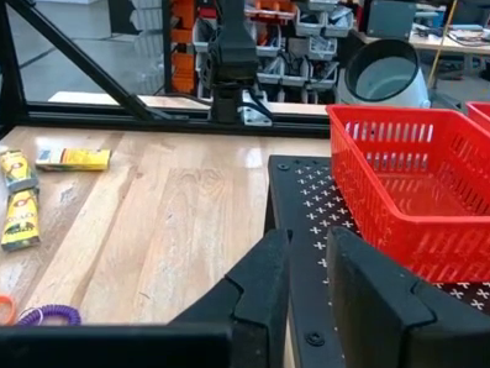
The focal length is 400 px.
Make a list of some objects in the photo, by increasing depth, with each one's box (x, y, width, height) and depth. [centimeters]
- yellow black packet: [1, 189, 40, 63], 42.1 cm
- yellow black packet: [0, 149, 38, 45], 51.8 cm

